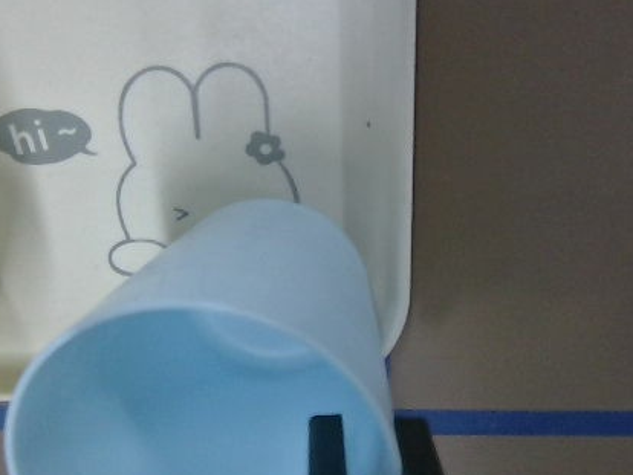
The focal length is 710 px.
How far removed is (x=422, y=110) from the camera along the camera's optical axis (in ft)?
0.636

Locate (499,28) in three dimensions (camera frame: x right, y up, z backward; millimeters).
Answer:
(48, 55, -184)

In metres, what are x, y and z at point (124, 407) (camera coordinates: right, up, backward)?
(-0.049, -0.043, -0.183)

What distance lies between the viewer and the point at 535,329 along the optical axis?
220 mm

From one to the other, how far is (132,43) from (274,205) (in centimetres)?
5.9

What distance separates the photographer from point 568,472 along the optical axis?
241 millimetres

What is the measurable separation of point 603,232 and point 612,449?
79 mm

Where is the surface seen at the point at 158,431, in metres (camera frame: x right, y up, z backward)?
(-0.041, -0.051, -0.188)

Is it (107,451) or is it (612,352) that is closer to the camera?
(107,451)

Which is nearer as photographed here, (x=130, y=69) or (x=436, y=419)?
(x=130, y=69)

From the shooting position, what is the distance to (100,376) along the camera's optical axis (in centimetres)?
17.6

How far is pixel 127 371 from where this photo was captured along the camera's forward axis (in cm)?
18.7

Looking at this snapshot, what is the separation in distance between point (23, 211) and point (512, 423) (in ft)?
0.548

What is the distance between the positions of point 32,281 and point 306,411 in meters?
0.092

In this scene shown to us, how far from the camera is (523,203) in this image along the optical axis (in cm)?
20.4

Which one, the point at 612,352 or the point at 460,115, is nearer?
the point at 460,115

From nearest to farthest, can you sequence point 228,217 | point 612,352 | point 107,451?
1. point 107,451
2. point 228,217
3. point 612,352

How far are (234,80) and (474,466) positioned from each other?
150 millimetres

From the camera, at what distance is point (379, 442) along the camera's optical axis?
0.158 metres

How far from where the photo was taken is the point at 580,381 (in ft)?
0.744

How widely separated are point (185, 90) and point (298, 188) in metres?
0.042

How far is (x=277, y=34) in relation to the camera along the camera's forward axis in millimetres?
186

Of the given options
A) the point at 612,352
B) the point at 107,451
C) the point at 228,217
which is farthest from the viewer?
the point at 612,352
